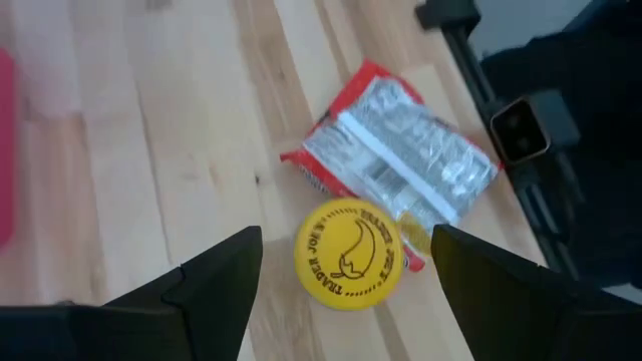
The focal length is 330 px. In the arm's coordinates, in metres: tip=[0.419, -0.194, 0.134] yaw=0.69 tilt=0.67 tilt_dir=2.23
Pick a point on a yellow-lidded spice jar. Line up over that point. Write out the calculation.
Yellow-lidded spice jar: at (349, 254)
Going straight down, the gripper lands at: (345, 250)
Error right in the image ≈ 0.002 m
Error up in the image ≈ -0.001 m
Image right, in the arm's axes = (cos(yaw), sin(yaw)) = (cos(0.69), sin(0.69)) = (0.771, 0.637)
Image up, in the arm's axes = (-sin(yaw), cos(yaw)) = (-0.637, 0.771)
Move = error right × image right + error up × image up = 0.002 × (0.771, 0.637) + (-0.001) × (-0.637, 0.771) = (0.002, 0.001) m
New position = tip + move = (0.419, -0.194) + (0.002, 0.001) = (0.421, -0.193) m
Distance to move = √(0.002² + 0.001²) = 0.002 m
Lined up before the move (within 0.02 m)? 0.002 < 0.02, so yes
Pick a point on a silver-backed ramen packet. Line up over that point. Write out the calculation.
Silver-backed ramen packet: at (390, 159)
Going straight down, the gripper lands at: (345, 250)
Error right in the image ≈ 0.039 m
Error up in the image ≈ 0.071 m
Image right, in the arm's axes = (cos(yaw), sin(yaw)) = (cos(0.69), sin(0.69)) = (0.771, 0.637)
Image up, in the arm's axes = (-sin(yaw), cos(yaw)) = (-0.637, 0.771)
Move = error right × image right + error up × image up = 0.039 × (0.771, 0.637) + 0.071 × (-0.637, 0.771) = (-0.015, 0.080) m
New position = tip + move = (0.419, -0.194) + (-0.015, 0.080) = (0.404, -0.114) m
Distance to move = √((-0.015)² + 0.080²) = 0.081 m
Lined up before the move (within 0.02 m)? 0.081 ≥ 0.02, so no
